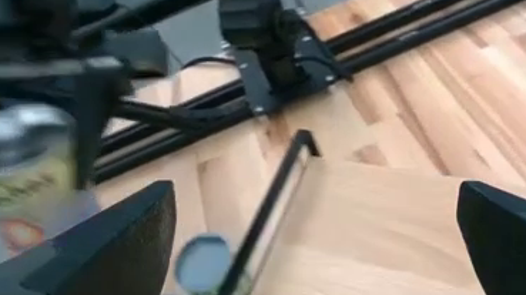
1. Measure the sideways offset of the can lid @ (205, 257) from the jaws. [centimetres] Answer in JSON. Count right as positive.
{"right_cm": -8.8}
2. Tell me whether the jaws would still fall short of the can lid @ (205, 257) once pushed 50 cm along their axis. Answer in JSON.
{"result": false}
